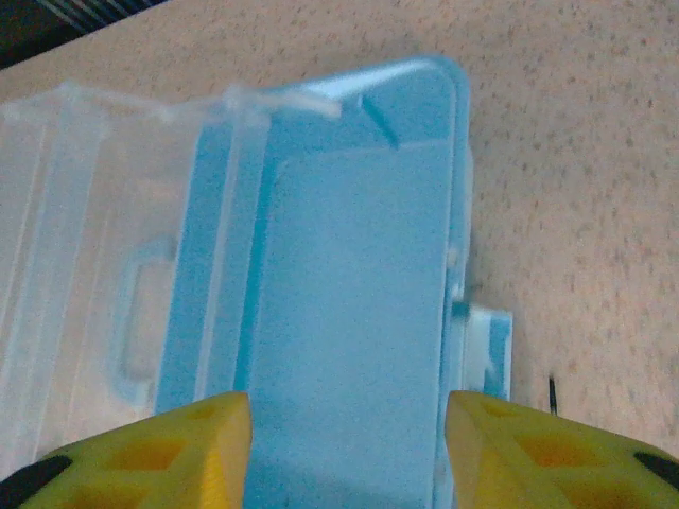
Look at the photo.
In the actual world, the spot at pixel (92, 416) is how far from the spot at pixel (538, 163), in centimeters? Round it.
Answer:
It comes to 38 centimeters.
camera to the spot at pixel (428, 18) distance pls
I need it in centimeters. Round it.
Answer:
Roughly 27 centimeters.
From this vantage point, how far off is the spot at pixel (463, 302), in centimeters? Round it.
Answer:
The depth is 16 centimeters.
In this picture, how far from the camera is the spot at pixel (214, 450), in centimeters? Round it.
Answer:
It's 7 centimeters away.
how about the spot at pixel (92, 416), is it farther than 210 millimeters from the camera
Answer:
Yes.
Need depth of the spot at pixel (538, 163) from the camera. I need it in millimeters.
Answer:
About 224 millimeters from the camera.
